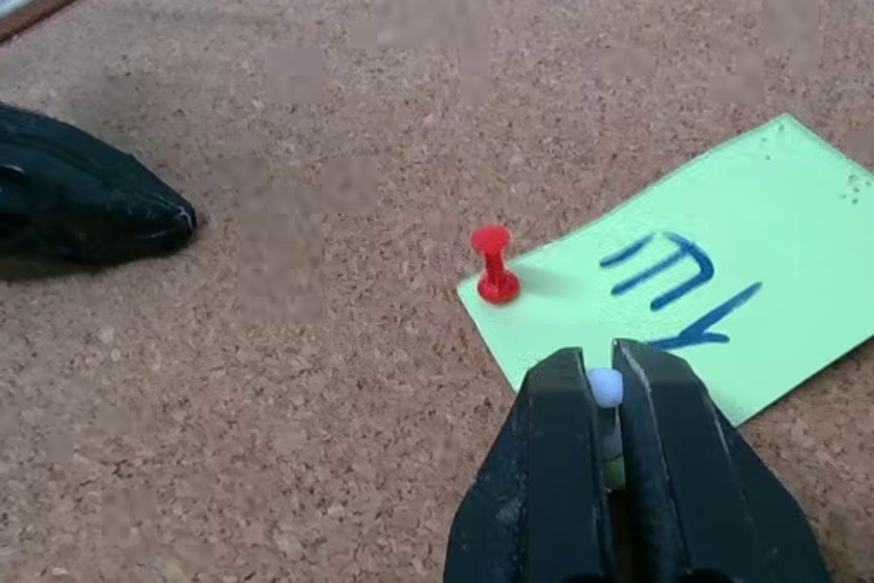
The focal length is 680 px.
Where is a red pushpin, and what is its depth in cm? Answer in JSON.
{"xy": [495, 266], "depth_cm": 12.1}
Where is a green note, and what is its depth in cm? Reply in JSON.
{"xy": [750, 273], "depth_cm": 12.1}
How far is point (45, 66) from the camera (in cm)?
22.1
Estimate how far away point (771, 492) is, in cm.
6.8
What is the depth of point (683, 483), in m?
0.068
